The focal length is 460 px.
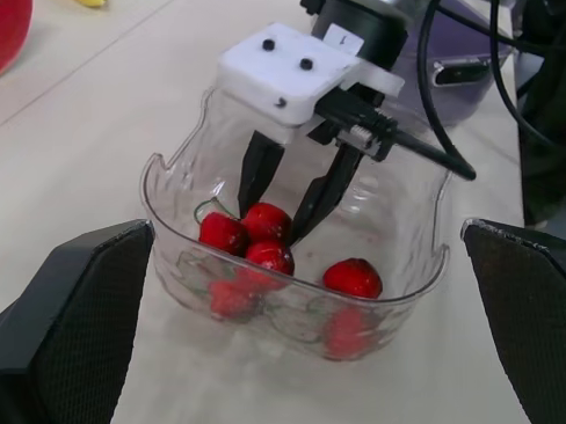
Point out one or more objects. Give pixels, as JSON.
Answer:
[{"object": "clear plastic bowl", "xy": [168, 228]}]

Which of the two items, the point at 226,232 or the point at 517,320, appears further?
the point at 226,232

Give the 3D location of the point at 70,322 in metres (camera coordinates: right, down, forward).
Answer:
(-0.030, 0.016, 0.063)

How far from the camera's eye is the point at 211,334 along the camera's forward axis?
0.809ft

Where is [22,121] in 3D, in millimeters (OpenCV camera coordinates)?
(-197, -69, 336)

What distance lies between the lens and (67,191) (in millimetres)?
296

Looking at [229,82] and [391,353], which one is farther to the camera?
[391,353]

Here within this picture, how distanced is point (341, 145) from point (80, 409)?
20.1cm

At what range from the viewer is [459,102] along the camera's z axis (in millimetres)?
401

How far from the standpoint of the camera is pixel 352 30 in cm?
21.7

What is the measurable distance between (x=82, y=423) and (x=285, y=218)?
22.0cm

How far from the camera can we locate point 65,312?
0.062m

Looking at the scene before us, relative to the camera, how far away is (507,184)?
382mm

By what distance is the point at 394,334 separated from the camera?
0.255m

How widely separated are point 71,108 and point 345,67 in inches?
9.96

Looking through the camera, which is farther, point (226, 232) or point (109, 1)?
point (109, 1)

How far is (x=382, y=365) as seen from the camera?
0.251m

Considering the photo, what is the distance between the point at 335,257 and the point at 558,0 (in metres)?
0.201
